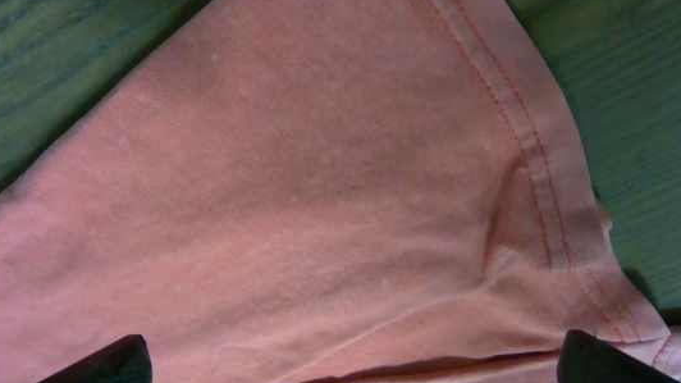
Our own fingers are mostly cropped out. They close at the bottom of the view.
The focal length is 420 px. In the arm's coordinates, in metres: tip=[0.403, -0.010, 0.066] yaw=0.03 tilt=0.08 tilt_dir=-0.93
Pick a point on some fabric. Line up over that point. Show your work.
Fabric: at (310, 210)
Where the gripper would land: (342, 209)
Gap right in the image: about -0.012 m
Gap up in the image: about -0.001 m
Image right, in the arm's axes = (cos(yaw), sin(yaw)) = (cos(0.03), sin(0.03)) = (1.000, 0.030)
Image up, in the arm's axes = (-sin(yaw), cos(yaw)) = (-0.030, 1.000)
Move = gap right * image right + gap up * image up = -0.012 * (1.000, 0.030) + (-0.001) * (-0.030, 1.000) = (-0.012, -0.001) m
Target = tip + move = (0.403, -0.010) + (-0.012, -0.001) = (0.391, -0.011) m
Distance to move = sqrt((-0.012)^2 + (-0.001)^2) = 0.012 m
Lined up to begin with (within 0.02 m)? 0.012 < 0.02, so yes
